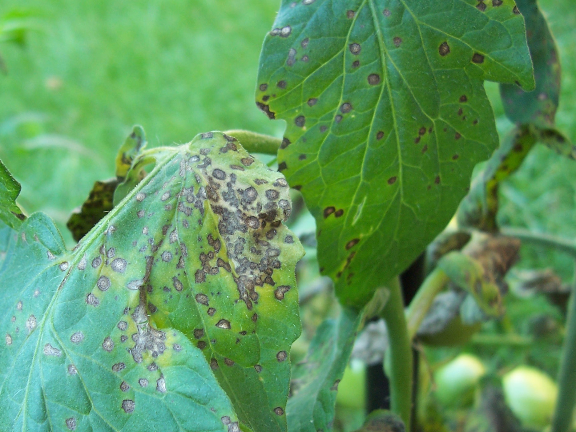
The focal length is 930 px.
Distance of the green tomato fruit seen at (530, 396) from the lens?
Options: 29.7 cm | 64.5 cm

64.5 cm

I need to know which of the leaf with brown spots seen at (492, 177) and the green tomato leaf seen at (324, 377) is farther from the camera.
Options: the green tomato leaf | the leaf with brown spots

the leaf with brown spots

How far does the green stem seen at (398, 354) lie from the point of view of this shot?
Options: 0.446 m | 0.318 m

0.446 m

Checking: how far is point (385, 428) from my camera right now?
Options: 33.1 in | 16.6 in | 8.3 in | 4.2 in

16.6 in

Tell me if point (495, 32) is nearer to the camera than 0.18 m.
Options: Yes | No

No

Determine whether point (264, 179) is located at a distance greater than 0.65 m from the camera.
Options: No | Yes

No

